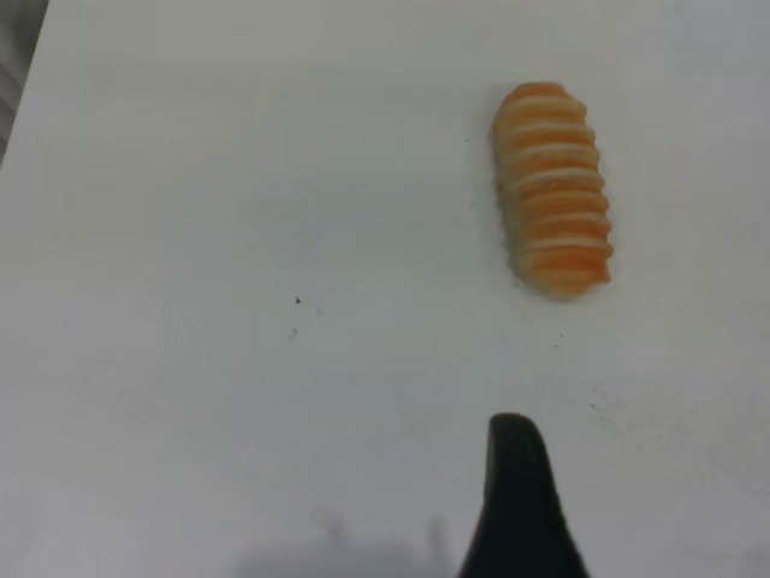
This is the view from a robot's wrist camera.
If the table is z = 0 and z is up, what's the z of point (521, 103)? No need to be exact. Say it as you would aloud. four centimetres
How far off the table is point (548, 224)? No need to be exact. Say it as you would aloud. four centimetres
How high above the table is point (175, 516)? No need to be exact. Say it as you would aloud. zero centimetres
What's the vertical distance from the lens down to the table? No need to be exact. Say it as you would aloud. forty-four centimetres
